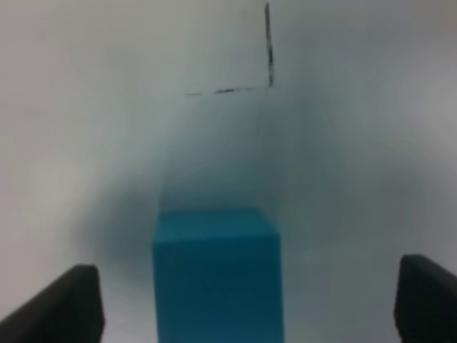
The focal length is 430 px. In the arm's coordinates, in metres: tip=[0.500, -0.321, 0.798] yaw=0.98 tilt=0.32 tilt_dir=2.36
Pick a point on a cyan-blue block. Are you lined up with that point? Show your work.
Cyan-blue block: pixel (216, 259)
Going straight down, the gripper lands at: (241, 276)
Error right in the image ≈ -0.008 m
Error up in the image ≈ 0.006 m
Image right, in the arm's axes = (cos(yaw), sin(yaw)) = (cos(0.98), sin(0.98)) = (0.557, 0.830)
Image up, in the arm's axes = (-sin(yaw), cos(yaw)) = (-0.830, 0.557)
Move = error right × image right + error up × image up = -0.008 × (0.557, 0.830) + 0.006 × (-0.830, 0.557) = (-0.009, -0.003) m
New position = tip + move = (0.500, -0.321) + (-0.009, -0.003) = (0.491, -0.324) m
Length of the move = √((-0.009)² + (-0.003)²) = 0.009 m
Lined up (within 0.02 m)? 0.009 < 0.02, so yes
